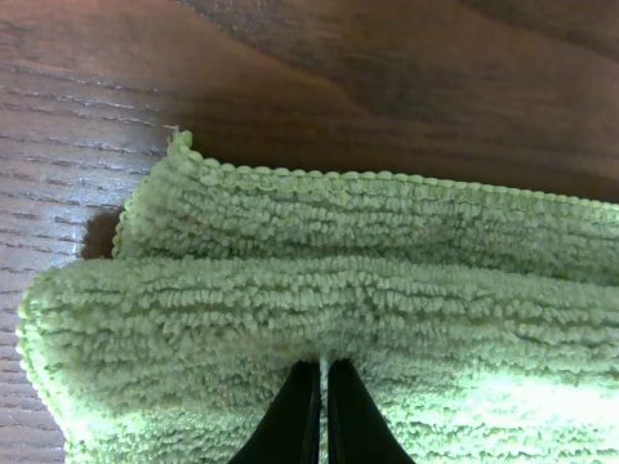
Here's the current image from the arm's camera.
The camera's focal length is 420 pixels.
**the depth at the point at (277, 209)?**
Close to 8.1 centimetres.

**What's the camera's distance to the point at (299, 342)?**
About 8.2 centimetres from the camera.

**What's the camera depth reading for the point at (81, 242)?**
Estimated at 8.3 centimetres.

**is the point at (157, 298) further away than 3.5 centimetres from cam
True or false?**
True.

